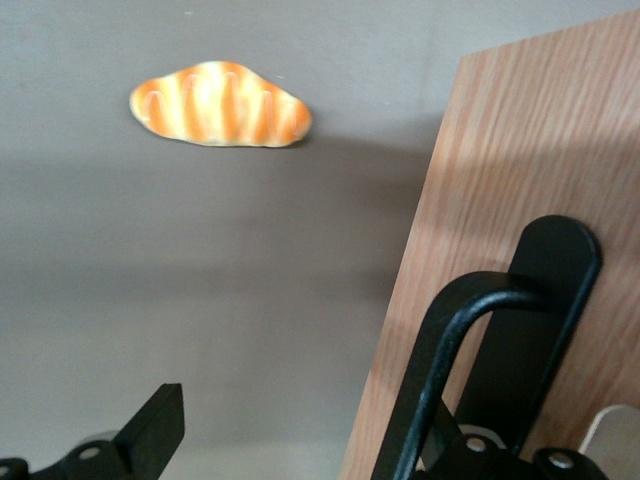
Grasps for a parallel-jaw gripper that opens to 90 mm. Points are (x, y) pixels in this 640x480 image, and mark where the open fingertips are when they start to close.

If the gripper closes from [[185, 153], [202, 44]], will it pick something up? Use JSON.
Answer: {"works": true}

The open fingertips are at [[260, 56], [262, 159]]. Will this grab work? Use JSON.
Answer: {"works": true}

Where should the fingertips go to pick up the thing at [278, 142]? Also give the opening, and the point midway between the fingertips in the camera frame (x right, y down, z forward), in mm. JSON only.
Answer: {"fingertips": [[224, 48], [227, 158]], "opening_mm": 84, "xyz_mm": [-78, -113, 312]}

